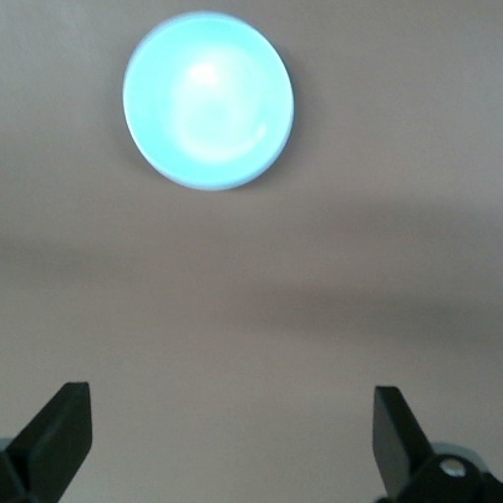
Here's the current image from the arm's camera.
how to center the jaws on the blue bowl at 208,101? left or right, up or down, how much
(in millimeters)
left: 34 mm / up: 128 mm

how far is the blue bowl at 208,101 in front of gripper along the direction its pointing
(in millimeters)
229 mm

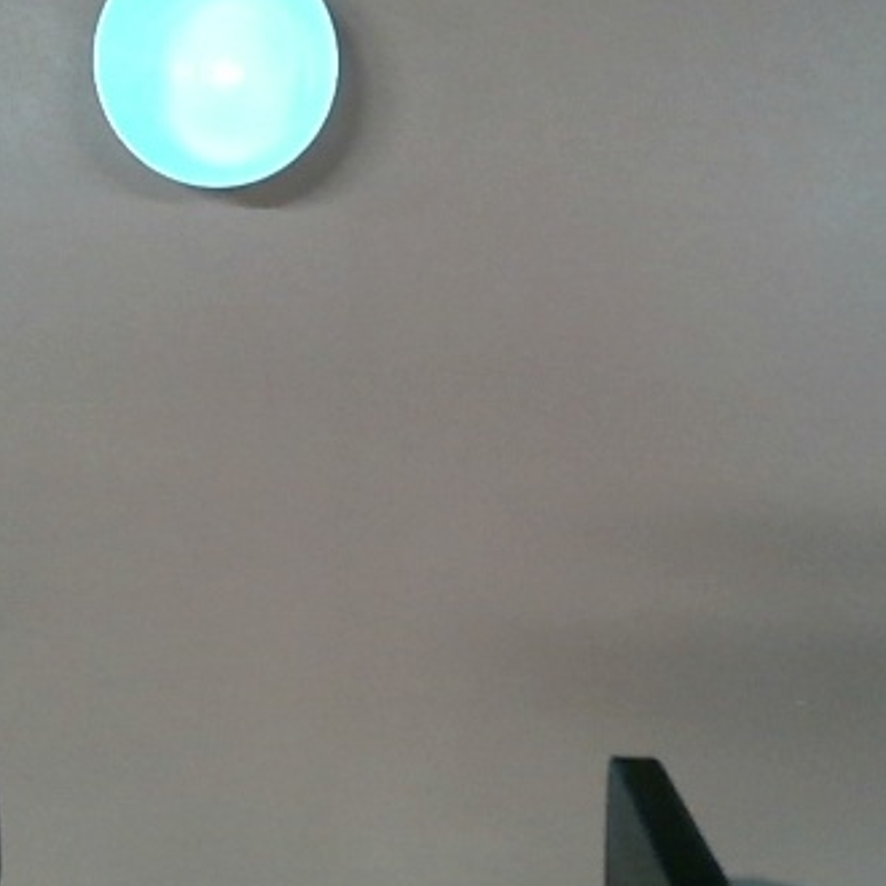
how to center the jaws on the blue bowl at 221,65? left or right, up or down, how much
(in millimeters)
left: 68 mm / up: 189 mm

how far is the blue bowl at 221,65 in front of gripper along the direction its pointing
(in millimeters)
399 mm

